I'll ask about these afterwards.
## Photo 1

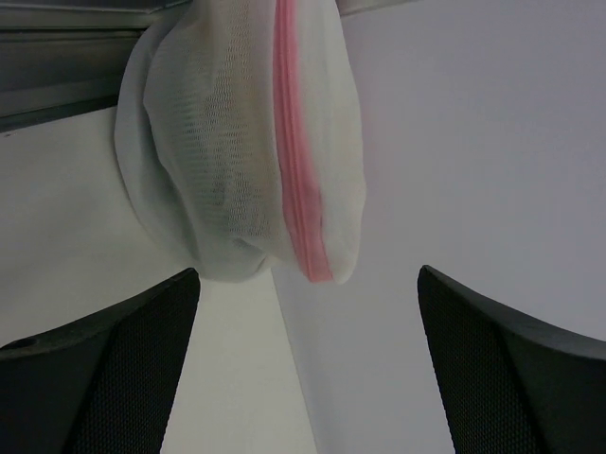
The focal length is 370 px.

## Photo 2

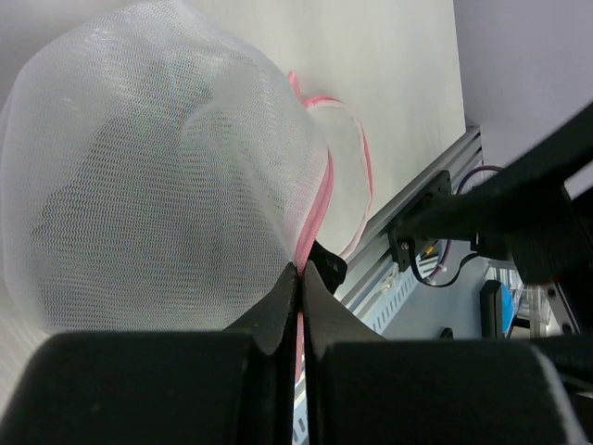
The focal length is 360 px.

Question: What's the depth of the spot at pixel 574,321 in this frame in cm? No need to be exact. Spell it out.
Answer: Nineteen centimetres.

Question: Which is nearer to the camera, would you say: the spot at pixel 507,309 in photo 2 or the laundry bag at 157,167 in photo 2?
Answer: The laundry bag at 157,167 in photo 2.

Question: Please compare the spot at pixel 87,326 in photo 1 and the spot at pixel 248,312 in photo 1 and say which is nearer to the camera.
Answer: The spot at pixel 87,326 in photo 1.

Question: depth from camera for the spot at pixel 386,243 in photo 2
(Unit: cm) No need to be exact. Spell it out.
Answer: Forty-five centimetres.

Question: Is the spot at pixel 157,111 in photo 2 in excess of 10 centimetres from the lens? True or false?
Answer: True.

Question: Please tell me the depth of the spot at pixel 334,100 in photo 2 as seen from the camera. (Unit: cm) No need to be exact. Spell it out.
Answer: Thirty-five centimetres.

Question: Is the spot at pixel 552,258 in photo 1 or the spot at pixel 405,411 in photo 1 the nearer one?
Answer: The spot at pixel 552,258 in photo 1.

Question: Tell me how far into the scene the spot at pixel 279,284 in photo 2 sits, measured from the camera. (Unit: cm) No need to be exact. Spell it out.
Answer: Eleven centimetres.

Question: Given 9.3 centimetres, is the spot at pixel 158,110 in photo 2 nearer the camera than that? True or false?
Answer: False.

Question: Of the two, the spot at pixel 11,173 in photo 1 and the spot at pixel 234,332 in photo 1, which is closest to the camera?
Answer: The spot at pixel 11,173 in photo 1.

